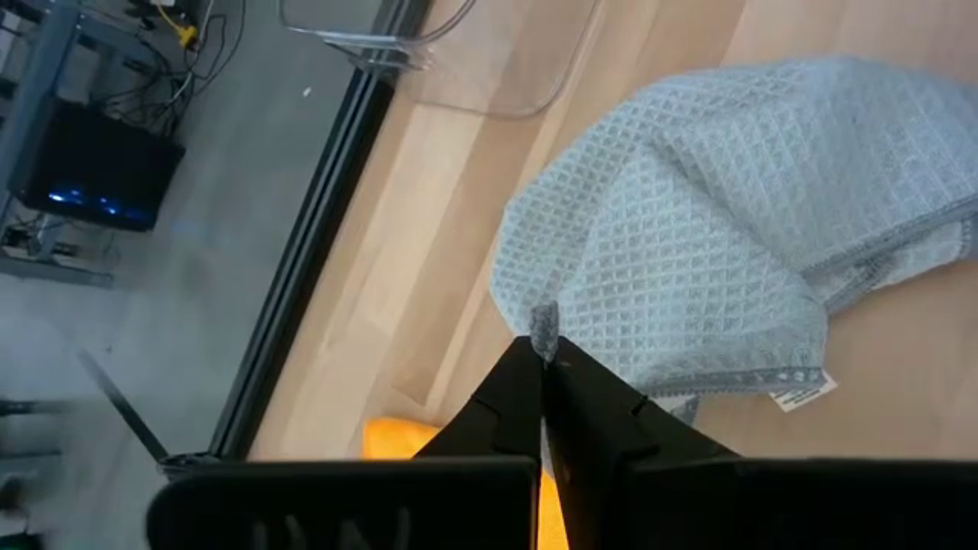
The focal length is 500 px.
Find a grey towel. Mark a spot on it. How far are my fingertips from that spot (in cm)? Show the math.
Where the fingertips would meet: at (539, 365), depth ≈ 11.0 cm
Grey towel: at (718, 229), depth ≈ 20.0 cm
Ahead = object depth - fingertip depth = 20.0 - 11.0 = 9.0 cm
Right of the fingertips ≈ 8.1 cm
Down from the fingertips ≈ -3.9 cm
Straight-line distance = sqrt(ahead^2 + right^2 + down^2) = sqrt(9.0^2 + 8.1^2 + (-3.9)^2) = 12.7 cm
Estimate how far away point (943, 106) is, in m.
0.191
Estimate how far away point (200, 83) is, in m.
2.544
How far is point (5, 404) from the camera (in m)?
2.987
